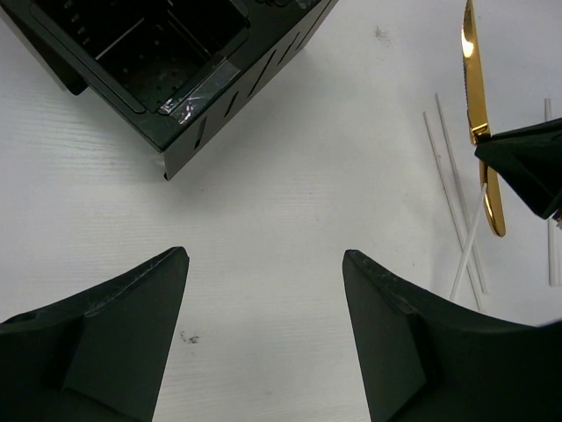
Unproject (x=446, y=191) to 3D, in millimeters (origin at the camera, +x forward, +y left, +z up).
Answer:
(374, -185, 28)

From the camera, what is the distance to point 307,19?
8.39 inches

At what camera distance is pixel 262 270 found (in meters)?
0.315

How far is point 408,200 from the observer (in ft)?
1.186

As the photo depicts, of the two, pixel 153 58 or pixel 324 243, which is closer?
pixel 153 58

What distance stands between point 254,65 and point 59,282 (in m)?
0.225

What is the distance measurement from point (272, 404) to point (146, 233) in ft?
0.632

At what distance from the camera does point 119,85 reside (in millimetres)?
166

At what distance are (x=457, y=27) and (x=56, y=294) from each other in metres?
0.486

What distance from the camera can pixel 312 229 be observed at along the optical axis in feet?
1.084

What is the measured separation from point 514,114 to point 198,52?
373 mm

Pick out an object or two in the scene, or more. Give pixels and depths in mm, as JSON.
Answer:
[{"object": "black bin", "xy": [176, 97], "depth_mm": 173}]

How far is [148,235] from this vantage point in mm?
289

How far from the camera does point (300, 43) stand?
28.5 cm

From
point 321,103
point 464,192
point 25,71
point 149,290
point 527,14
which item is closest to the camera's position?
point 149,290

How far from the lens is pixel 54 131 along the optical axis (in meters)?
0.272

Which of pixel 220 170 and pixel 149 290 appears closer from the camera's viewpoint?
pixel 149 290

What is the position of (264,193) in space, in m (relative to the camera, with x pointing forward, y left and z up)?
(0.319, 0.012, 0.021)
